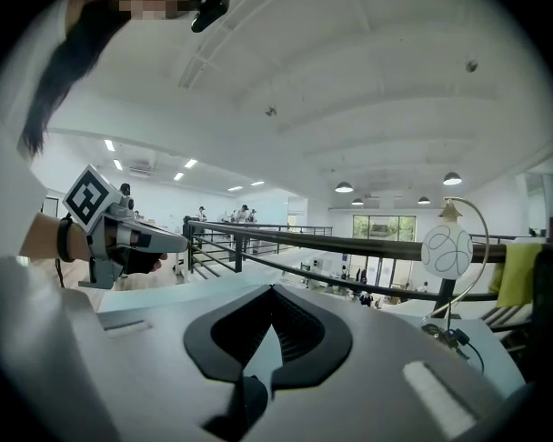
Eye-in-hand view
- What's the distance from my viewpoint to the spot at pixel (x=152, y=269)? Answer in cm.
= 17.9
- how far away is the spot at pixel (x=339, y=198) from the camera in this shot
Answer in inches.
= 236.0
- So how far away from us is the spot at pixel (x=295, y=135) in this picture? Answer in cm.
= 334.0
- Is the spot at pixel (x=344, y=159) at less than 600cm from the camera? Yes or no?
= Yes.
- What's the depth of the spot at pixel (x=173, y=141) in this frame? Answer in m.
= 1.754
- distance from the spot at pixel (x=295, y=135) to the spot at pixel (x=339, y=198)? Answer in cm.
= 382.8
